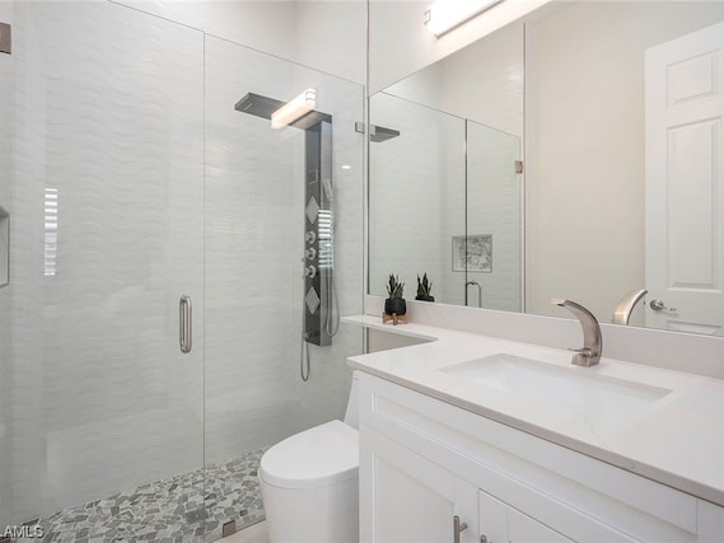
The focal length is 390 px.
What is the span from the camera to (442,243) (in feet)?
5.55

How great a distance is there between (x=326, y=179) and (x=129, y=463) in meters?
1.73

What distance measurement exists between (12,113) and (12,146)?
127 millimetres

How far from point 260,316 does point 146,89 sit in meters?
1.27

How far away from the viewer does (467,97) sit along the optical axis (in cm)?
155

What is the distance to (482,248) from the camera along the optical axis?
1510 millimetres

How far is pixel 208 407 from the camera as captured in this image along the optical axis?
6.50 ft

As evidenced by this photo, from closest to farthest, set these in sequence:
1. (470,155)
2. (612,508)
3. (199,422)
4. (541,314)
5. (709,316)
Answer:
(612,508), (709,316), (541,314), (470,155), (199,422)

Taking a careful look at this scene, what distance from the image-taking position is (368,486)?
107cm

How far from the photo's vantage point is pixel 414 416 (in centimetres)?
92

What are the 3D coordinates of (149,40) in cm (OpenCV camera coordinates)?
(-104, -114, 191)

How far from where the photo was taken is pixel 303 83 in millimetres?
2223

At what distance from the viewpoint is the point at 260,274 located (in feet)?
7.04

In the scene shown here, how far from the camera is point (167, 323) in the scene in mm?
1914

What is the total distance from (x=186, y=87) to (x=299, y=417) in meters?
1.86

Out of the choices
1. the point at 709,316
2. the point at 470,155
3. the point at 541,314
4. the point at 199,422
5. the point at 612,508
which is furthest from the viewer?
the point at 199,422

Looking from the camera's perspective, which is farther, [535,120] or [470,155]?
[470,155]

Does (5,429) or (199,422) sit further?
(199,422)

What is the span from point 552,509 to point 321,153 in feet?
6.52

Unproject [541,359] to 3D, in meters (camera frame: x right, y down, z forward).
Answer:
(0.51, 0.25, 1.09)

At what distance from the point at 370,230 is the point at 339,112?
712mm

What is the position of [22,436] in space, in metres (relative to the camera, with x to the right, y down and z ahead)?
(-1.39, 0.68, 1.60)
